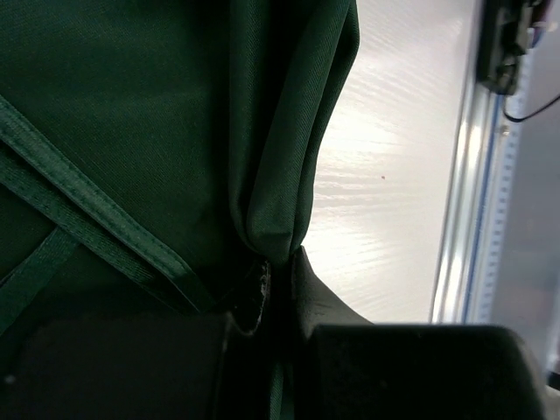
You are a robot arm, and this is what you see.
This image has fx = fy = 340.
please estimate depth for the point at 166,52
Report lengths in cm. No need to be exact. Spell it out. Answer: eleven centimetres
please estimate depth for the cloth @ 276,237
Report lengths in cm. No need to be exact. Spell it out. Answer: thirteen centimetres
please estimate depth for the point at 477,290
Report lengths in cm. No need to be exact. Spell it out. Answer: thirty-three centimetres
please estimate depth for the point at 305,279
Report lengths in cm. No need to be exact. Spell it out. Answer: eleven centimetres
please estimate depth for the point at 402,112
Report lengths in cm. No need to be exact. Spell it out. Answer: twenty-one centimetres
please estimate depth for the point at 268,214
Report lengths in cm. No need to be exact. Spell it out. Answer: twelve centimetres
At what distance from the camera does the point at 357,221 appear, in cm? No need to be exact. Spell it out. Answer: twenty centimetres
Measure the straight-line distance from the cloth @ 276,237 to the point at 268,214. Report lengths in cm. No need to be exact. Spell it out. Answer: one centimetre
